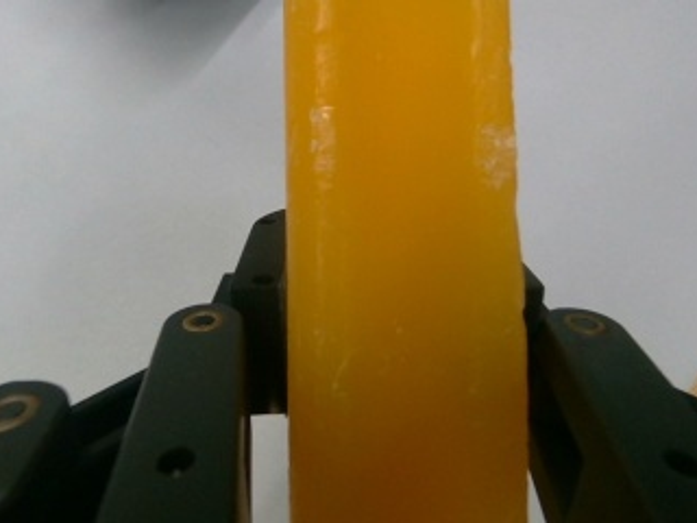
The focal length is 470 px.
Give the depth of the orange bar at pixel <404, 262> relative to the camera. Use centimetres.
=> The camera is 7.2 centimetres from the orange bar at pixel <404, 262>.
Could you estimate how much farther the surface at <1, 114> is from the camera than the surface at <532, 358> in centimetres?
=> I'd say 12.0 centimetres.
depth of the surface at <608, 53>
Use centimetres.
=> Estimated at 21.3 centimetres.
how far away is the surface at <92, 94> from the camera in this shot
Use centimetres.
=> Around 20.4 centimetres.
